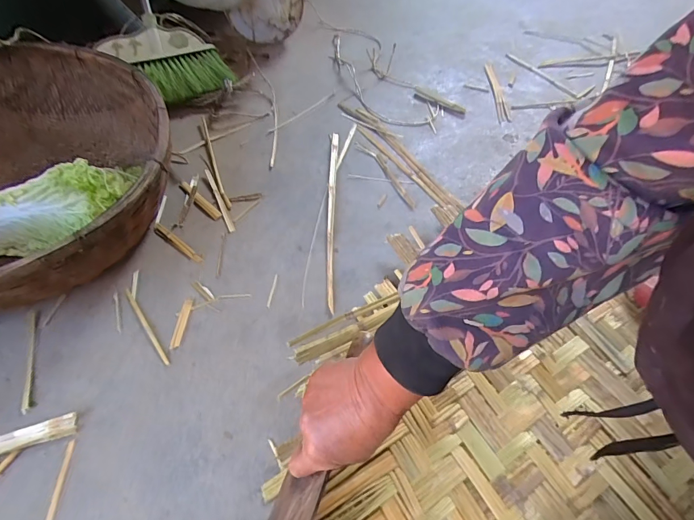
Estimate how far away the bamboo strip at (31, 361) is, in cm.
49.8
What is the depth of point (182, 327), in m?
0.521
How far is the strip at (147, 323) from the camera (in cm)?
52.5
